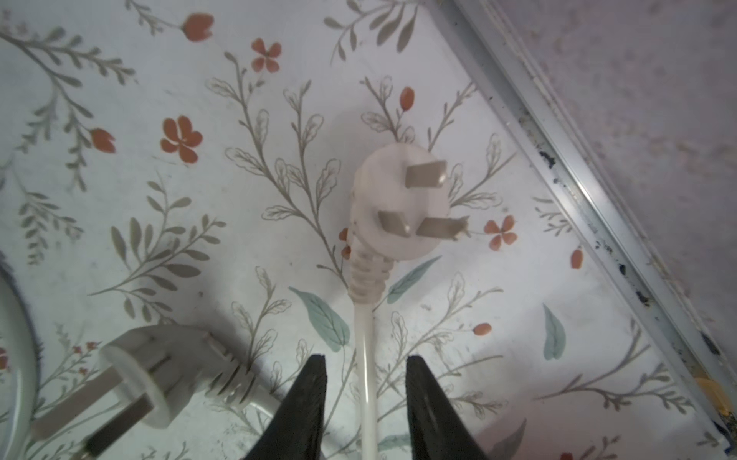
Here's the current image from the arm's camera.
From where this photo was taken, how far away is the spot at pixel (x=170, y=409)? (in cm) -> 9.0
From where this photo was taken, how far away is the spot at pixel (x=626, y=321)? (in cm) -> 11.8
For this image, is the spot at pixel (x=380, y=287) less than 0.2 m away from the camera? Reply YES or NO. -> YES
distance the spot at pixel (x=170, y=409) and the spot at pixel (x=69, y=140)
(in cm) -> 10.6
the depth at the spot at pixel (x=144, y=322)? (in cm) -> 11.7
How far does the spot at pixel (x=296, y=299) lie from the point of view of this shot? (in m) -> 0.115
